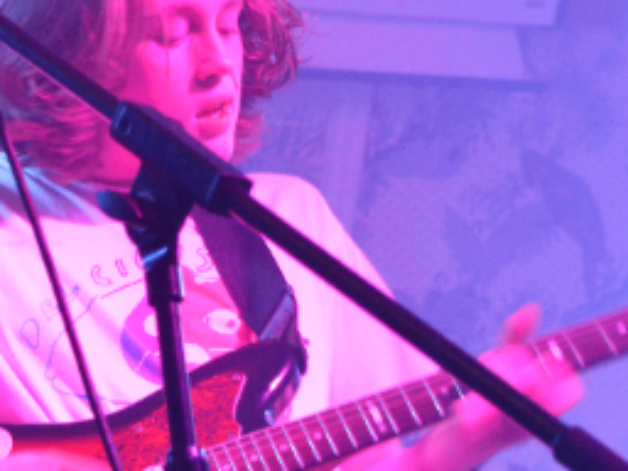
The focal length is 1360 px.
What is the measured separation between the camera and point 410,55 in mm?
3349

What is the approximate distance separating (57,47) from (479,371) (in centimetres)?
103

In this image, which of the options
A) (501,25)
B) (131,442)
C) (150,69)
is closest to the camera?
(131,442)

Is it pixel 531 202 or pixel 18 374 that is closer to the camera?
pixel 18 374

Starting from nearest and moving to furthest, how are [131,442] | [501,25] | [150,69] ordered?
[131,442] < [150,69] < [501,25]

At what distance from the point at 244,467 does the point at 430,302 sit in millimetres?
2277

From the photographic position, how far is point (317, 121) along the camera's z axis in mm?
3410

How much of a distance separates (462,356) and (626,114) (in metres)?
2.99

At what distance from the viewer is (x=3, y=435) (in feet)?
4.48

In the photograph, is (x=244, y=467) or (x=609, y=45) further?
(x=609, y=45)

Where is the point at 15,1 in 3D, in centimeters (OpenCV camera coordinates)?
(-39, -31, 178)

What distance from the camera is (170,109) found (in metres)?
1.63

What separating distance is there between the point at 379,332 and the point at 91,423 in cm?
44

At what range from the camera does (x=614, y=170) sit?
12.1ft

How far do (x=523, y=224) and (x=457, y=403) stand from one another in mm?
2194

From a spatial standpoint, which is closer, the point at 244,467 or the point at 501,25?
the point at 244,467

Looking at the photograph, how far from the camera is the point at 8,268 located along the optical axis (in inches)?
58.4

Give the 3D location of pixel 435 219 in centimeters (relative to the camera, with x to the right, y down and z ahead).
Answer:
(32, -4, 361)

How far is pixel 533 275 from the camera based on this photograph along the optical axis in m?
3.67

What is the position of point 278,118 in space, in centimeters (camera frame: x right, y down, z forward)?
(-9, -29, 339)

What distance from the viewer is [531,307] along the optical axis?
145 centimetres

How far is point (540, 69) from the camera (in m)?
3.54

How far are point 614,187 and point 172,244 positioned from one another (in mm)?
2941
